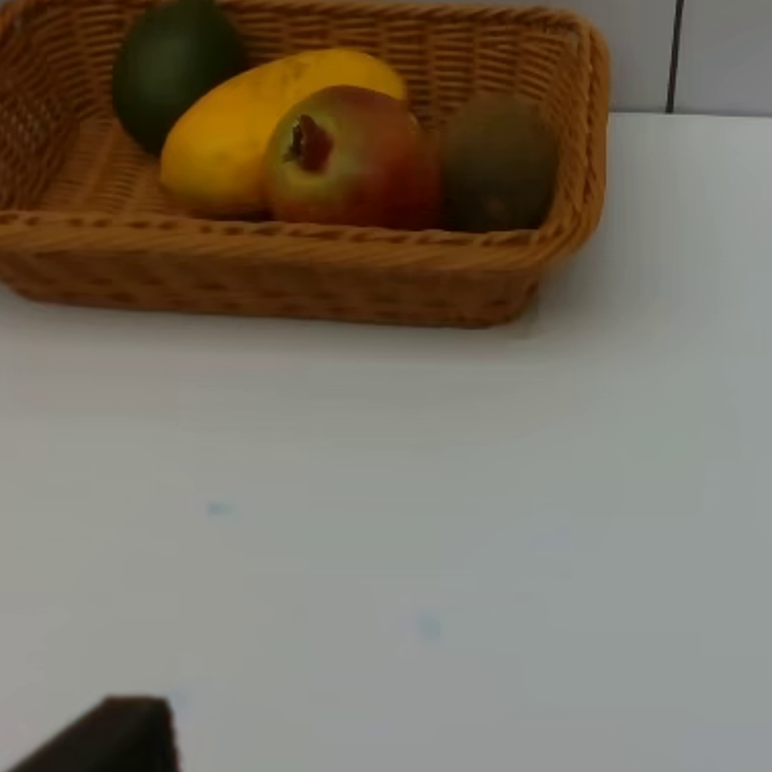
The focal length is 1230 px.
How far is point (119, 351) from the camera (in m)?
0.542
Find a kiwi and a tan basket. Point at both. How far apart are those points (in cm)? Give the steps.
Kiwi: at (496, 150), depth ≈ 55.2 cm
Tan basket: at (31, 181), depth ≈ 60.5 cm
Gap across the image ≈ 22.9 cm
Depth gap = 60.5 − 55.2 = 5.3 cm
Total distance = √(gap across the image² + depth gap²) = √(22.9² + 5.3²) = 23.5 cm
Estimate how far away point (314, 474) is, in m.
0.497
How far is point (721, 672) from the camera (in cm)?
43.8
